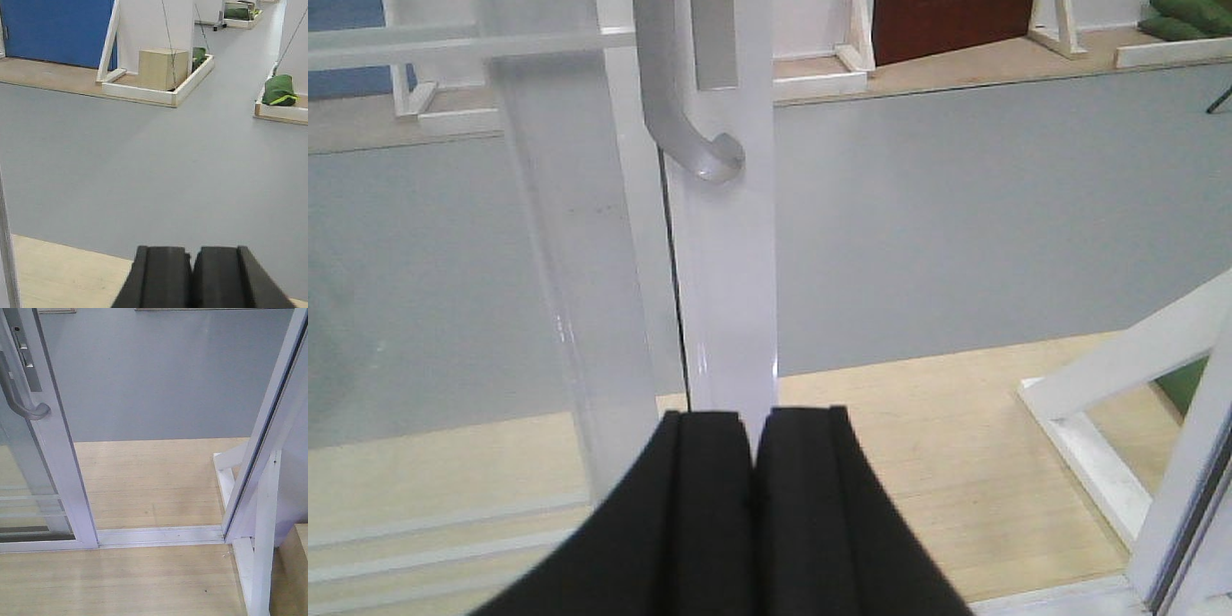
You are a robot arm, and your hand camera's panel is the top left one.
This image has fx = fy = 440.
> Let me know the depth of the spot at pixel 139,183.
About 2.00 m from the camera.
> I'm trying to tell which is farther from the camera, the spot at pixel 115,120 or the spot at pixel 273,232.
Farther: the spot at pixel 115,120
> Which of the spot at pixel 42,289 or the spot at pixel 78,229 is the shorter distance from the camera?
The spot at pixel 42,289, I think.
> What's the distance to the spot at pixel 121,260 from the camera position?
Looks like 1.49 m.
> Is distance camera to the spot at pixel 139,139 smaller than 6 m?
Yes
